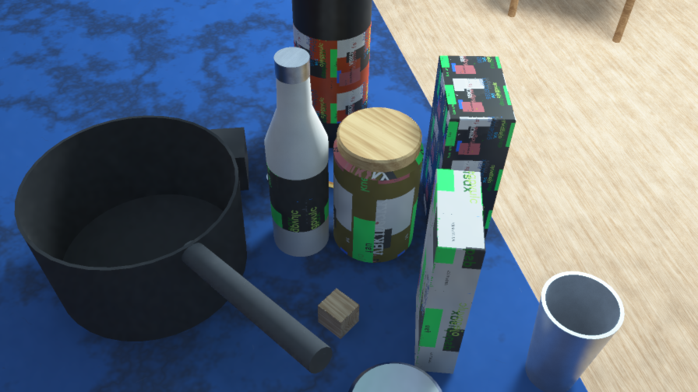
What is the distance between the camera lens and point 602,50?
89.06 inches

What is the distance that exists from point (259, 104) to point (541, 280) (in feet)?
3.177

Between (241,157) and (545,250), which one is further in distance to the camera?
(545,250)

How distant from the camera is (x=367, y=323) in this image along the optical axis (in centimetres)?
63.7

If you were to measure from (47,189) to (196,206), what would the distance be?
158 mm

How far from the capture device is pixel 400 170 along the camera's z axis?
23.52 inches

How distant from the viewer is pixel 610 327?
1.753 feet

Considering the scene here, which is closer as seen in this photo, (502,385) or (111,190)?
(502,385)

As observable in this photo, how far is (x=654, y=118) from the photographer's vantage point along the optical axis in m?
2.009

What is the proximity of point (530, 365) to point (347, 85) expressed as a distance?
36.4 centimetres

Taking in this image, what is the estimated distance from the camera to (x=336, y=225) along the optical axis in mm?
680

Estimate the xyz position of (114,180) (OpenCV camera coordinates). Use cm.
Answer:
(-25.5, -1.7, 71.1)

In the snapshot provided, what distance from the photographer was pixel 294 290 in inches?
26.09

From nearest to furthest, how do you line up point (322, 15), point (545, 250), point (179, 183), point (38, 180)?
point (38, 180), point (322, 15), point (179, 183), point (545, 250)

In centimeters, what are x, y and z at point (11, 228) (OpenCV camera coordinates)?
(-37.0, 3.5, 71.4)

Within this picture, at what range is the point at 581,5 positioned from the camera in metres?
2.472

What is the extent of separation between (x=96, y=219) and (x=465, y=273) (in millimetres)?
432
